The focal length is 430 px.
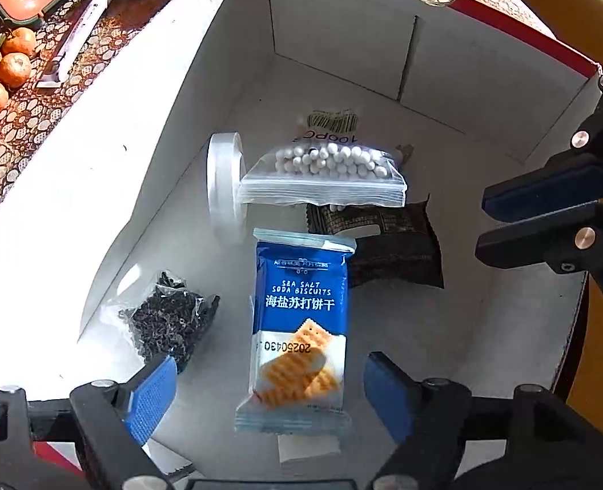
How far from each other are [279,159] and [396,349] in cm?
12.0

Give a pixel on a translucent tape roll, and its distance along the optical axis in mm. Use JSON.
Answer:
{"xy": [225, 184], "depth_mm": 205}

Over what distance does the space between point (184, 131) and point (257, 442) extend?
185mm

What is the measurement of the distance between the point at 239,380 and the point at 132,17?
33.3cm

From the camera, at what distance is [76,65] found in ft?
1.039

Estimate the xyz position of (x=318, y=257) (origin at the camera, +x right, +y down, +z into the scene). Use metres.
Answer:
(0.008, 0.006, 0.202)

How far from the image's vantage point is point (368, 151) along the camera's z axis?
7.99 inches

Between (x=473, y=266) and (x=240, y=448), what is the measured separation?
0.561 ft

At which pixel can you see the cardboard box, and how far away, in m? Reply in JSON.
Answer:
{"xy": [173, 119], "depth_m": 0.230}

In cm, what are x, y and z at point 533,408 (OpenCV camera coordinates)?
(5.0, 3.4, 7.7)

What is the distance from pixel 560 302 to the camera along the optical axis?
0.141m

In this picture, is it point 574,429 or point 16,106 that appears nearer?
point 574,429

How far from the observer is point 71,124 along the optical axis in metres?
0.160

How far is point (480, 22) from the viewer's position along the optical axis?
193 mm

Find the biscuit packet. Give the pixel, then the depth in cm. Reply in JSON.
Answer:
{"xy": [301, 330], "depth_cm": 18.6}

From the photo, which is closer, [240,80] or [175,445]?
[175,445]

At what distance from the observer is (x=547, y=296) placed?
15.6 cm

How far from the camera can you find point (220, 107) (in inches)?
10.66

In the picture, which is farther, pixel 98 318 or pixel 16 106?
pixel 16 106

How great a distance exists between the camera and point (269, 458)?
20.8cm

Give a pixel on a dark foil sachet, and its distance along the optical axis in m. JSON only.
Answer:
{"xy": [390, 244], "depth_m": 0.220}
